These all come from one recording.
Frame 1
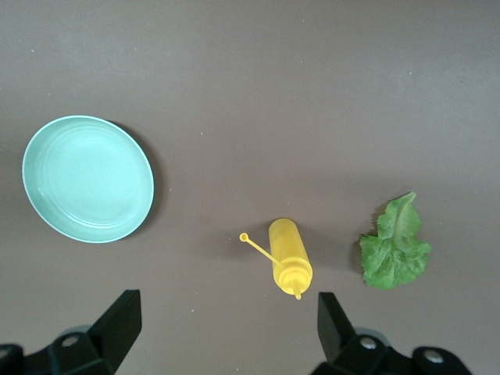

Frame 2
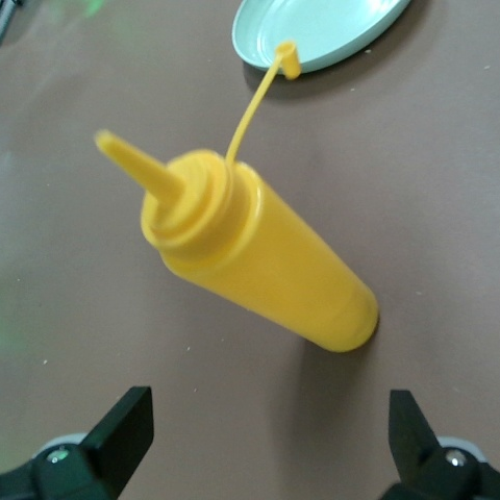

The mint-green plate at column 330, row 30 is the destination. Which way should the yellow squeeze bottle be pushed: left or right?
Right
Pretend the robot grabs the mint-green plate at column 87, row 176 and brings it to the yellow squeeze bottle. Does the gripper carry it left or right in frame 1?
Right
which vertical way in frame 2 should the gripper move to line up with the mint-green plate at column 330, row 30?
Up
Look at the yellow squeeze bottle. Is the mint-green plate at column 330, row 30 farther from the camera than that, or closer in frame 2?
Farther
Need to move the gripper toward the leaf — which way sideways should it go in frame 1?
Right
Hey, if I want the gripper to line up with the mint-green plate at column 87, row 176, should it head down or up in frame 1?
Up
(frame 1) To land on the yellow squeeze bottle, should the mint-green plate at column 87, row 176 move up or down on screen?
Down
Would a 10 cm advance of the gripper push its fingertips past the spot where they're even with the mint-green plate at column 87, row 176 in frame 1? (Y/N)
N
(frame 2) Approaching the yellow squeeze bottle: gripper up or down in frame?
Up
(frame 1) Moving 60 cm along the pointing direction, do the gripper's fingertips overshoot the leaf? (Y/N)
Y
